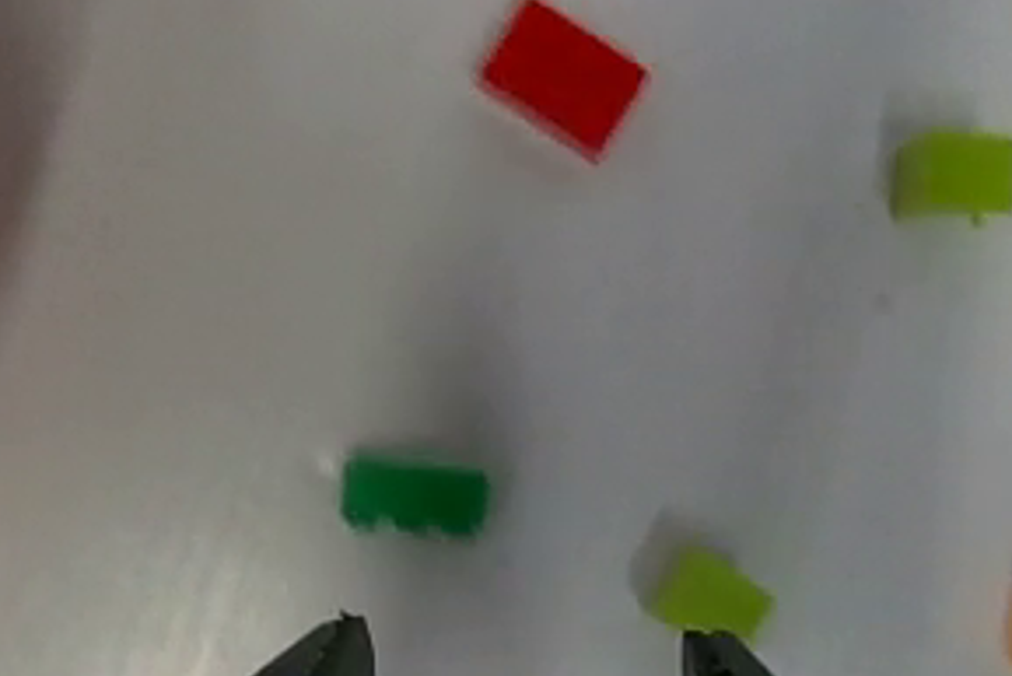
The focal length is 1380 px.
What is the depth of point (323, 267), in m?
0.226
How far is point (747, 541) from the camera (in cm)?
23.5
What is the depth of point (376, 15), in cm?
22.5
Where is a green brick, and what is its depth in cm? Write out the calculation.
Pixel: (411, 492)
Edges: (340, 488), (487, 501)
Size in the image = √((487 - 340)² + (501 - 488)²) = 148 px
Physical size ≈ 2.4 cm
Depth = focal length × physical size / size in the image = 1380 × 2.4 / 148 = 22.4 cm
